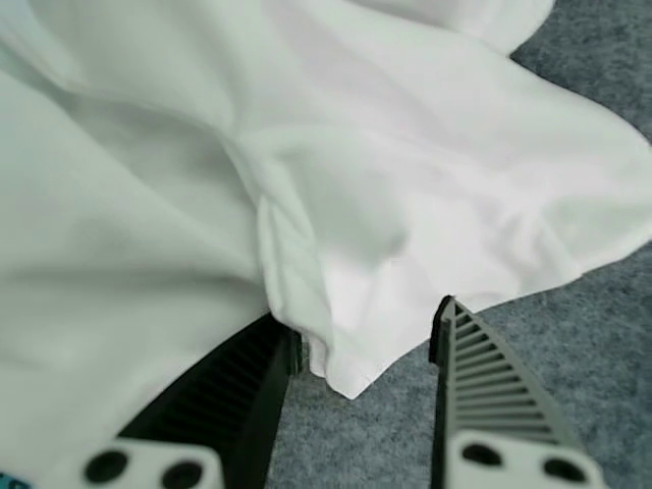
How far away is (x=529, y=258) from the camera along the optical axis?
0.168 meters

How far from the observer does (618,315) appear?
18.4cm

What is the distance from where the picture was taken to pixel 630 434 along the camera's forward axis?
196 mm

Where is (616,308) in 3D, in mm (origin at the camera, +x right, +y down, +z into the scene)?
(115, 25, 183)

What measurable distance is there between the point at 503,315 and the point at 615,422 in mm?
71

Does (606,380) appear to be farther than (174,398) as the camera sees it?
Yes

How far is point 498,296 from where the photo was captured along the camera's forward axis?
0.175 metres

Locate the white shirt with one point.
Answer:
(336, 173)

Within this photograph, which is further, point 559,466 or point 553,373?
point 553,373

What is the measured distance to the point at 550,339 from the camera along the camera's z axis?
7.34 inches

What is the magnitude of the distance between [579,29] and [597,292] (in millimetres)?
98

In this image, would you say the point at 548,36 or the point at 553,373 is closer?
the point at 548,36

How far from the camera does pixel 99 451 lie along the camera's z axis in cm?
7.3

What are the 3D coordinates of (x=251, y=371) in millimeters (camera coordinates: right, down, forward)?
(-17, 28, 102)

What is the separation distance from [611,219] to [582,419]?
8.8cm

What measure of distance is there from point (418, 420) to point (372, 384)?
26 mm

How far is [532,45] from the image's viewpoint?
0.161m

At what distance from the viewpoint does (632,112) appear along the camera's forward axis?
166mm
